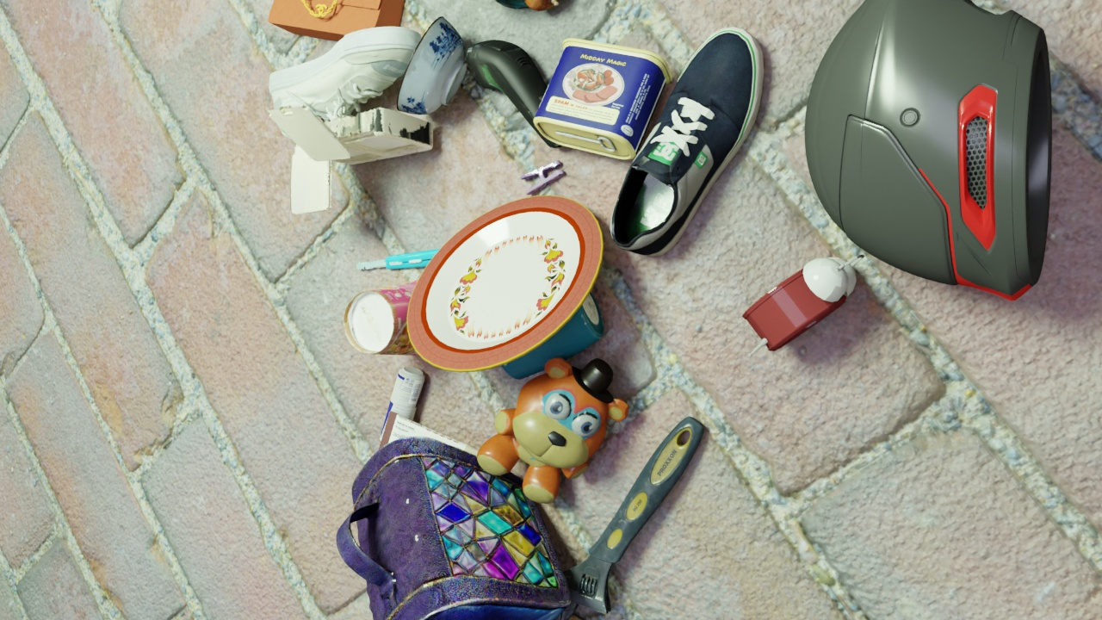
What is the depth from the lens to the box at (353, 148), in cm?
87.9
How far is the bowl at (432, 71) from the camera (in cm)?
87.6
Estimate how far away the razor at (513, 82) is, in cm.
85.9
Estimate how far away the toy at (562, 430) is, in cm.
82.5
